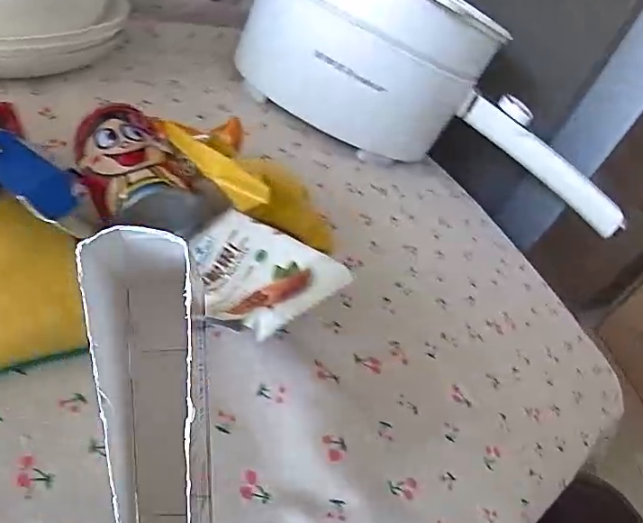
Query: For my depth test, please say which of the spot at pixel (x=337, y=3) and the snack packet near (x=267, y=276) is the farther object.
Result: spot at pixel (x=337, y=3)
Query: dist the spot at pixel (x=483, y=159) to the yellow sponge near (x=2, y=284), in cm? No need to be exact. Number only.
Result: 61
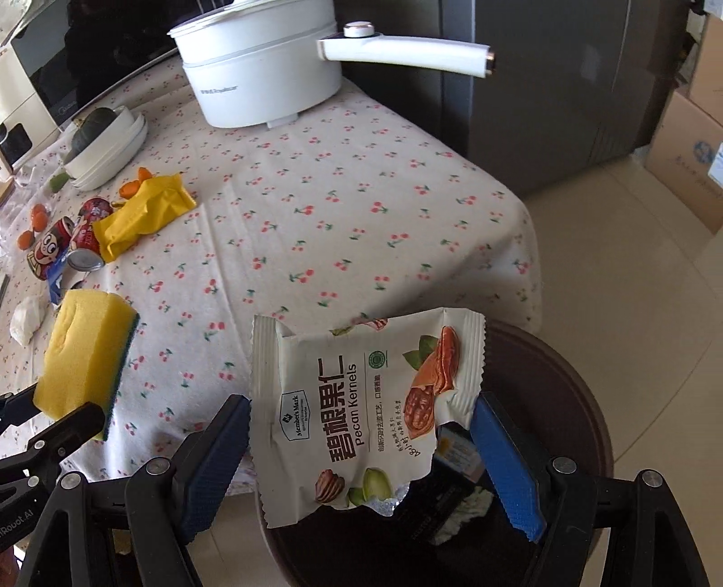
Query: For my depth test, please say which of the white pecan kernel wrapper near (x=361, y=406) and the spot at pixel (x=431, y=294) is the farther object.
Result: spot at pixel (x=431, y=294)
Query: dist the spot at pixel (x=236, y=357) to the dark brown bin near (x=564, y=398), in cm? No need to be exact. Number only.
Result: 23
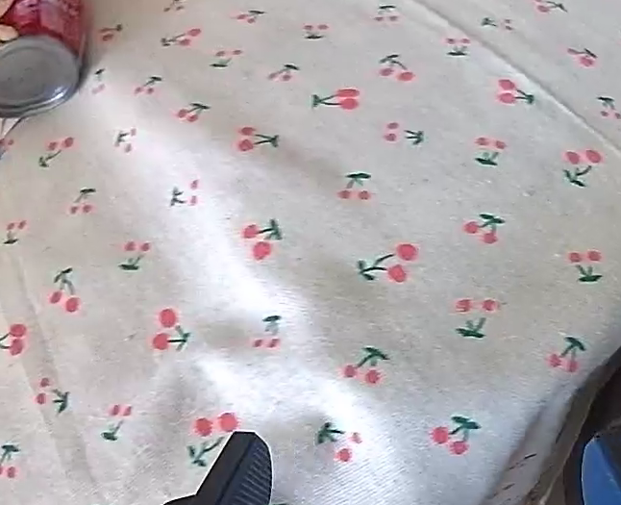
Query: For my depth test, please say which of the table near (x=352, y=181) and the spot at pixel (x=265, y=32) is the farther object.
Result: spot at pixel (x=265, y=32)
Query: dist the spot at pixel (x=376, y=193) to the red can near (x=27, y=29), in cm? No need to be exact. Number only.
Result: 16
